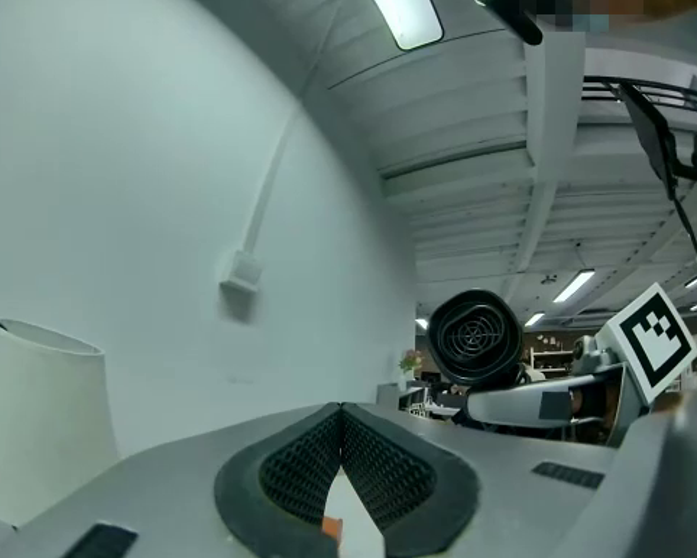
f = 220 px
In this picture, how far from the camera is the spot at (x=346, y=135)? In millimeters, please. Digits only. 1208
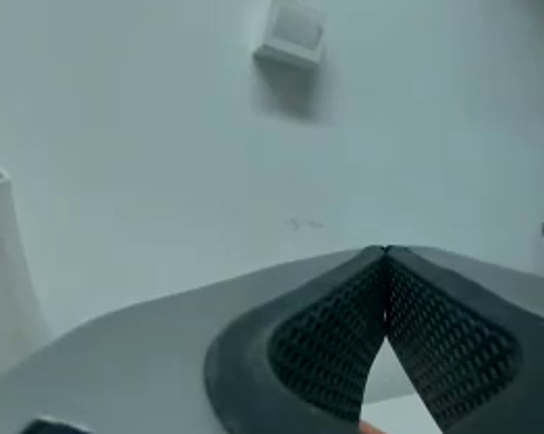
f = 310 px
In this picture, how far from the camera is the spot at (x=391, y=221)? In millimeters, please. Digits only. 537
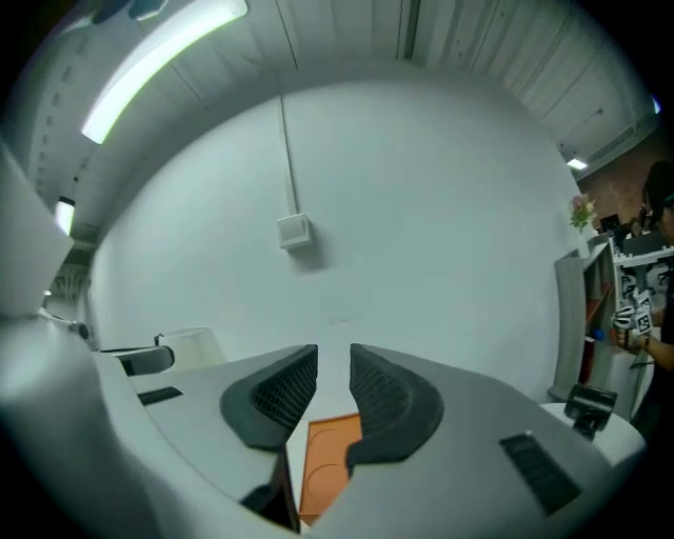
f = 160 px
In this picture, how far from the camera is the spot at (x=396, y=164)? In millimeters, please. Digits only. 456
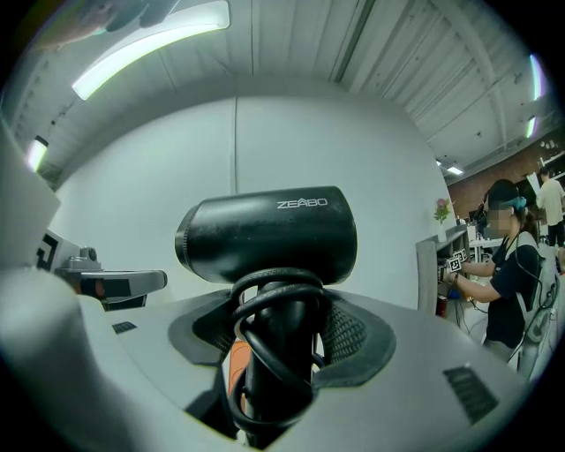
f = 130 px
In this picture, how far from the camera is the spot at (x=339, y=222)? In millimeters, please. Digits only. 83
